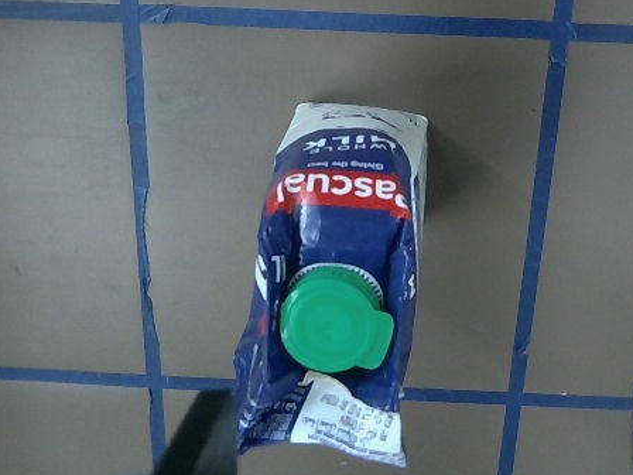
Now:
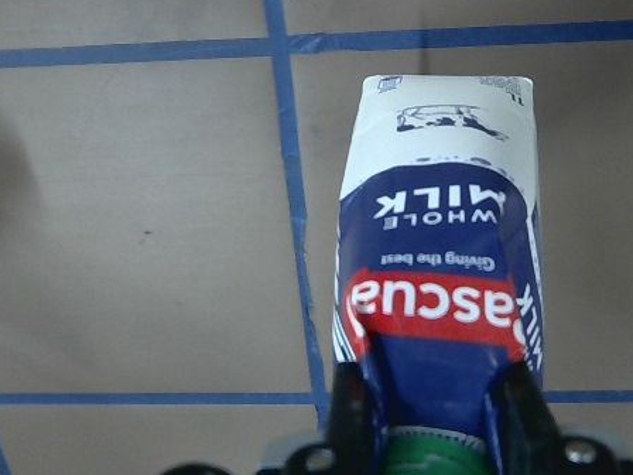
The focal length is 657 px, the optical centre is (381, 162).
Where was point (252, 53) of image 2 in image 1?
[103, 18]
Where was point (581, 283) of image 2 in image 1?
hidden
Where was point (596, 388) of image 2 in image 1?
[429, 385]
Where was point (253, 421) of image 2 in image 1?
[86, 405]
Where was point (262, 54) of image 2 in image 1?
[113, 20]
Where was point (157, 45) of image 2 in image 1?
[13, 3]
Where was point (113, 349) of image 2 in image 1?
out of view
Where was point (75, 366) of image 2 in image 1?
out of view
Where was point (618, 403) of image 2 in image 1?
[450, 403]
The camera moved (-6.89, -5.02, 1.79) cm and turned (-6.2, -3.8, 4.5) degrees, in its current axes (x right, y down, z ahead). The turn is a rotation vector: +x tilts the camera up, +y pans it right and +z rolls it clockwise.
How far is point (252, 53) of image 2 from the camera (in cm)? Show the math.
Same point in image 1: (103, 18)
Lens distortion: small
Corrected for the turn = (103, 18) rotated by (6.2, 3.8, -4.5) degrees = (133, -33)
Disparity in x = 133 - 252 = -119 px
Pixels from centre = 133 - 381 = -248 px
Depth = (focal length * move right - pixels from centre * move ahead) / disparity = (657 * (-6.89) - (-248) * 1.79) / (-119) = (-4526.73 - (-443.92)) / (-119) = -4082.81 / (-119) = 34.3 cm
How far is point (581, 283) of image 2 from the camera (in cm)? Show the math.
Same point in image 1: hidden, so can't triangulate
Depth by eye ≈ 39.4 cm
